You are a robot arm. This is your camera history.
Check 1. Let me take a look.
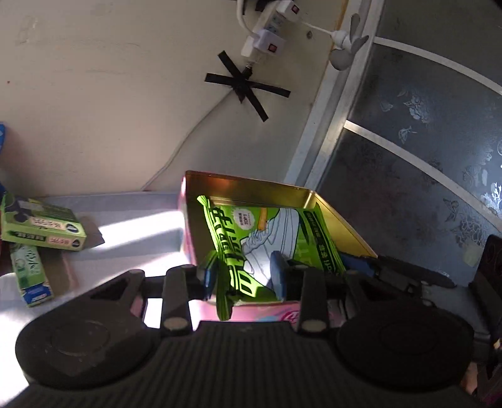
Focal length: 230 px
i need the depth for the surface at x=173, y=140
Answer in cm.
44.7 centimetres
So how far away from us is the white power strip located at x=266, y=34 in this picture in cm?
35.0 centimetres
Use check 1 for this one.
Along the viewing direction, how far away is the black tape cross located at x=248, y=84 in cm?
46.2 centimetres
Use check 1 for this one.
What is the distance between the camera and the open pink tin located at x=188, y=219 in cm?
28.5 centimetres
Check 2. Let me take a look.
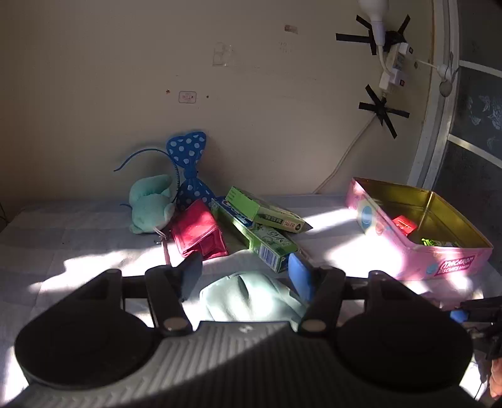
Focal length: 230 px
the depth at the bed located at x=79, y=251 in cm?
29.8 centimetres
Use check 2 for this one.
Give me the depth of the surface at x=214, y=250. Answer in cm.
34.3 centimetres
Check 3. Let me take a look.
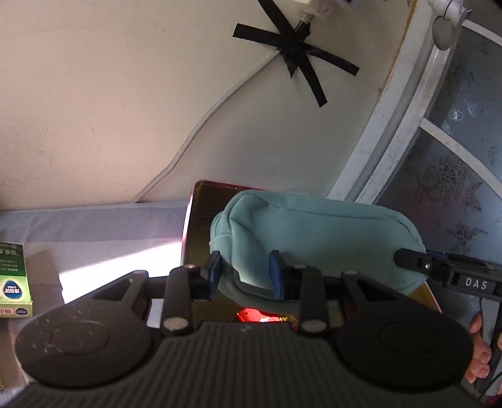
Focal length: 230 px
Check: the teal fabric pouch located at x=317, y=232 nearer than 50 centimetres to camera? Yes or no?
Yes
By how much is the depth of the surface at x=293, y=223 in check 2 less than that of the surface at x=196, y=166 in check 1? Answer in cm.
11.8 centimetres
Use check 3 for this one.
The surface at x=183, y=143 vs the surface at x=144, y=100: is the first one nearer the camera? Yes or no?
No
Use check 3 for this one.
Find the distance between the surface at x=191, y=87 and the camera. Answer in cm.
24.9 centimetres
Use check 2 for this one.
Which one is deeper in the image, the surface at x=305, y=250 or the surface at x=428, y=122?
The surface at x=428, y=122
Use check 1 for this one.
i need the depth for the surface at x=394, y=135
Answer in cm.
48.6 centimetres
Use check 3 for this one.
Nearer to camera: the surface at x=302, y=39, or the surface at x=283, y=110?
The surface at x=302, y=39
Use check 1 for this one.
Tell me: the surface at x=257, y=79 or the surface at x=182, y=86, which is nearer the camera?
The surface at x=182, y=86
